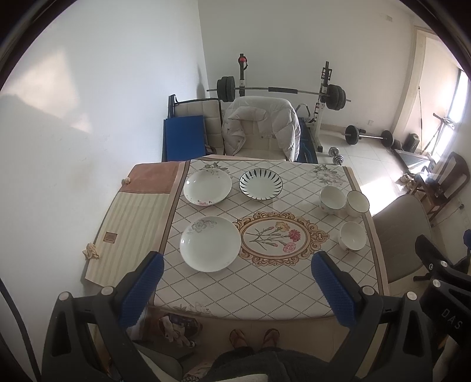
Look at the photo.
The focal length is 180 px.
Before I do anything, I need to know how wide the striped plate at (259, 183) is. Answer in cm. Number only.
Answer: 18.7
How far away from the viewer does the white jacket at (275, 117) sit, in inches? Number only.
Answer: 46.3
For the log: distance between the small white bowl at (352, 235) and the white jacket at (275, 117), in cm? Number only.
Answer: 95.8
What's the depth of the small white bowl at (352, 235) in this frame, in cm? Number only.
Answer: 57.3
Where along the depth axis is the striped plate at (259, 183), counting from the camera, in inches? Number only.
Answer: 30.5
